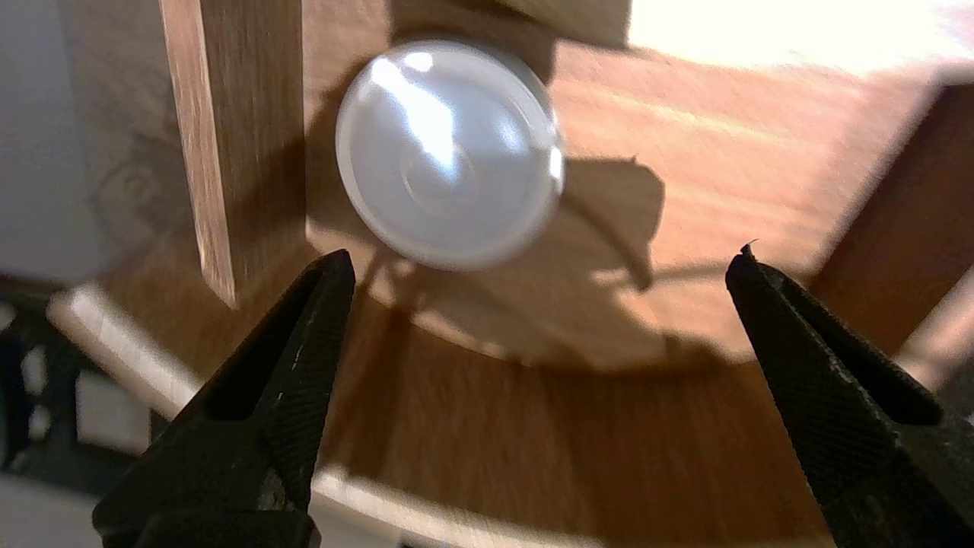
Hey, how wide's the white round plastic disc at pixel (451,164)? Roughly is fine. 9 cm wide.
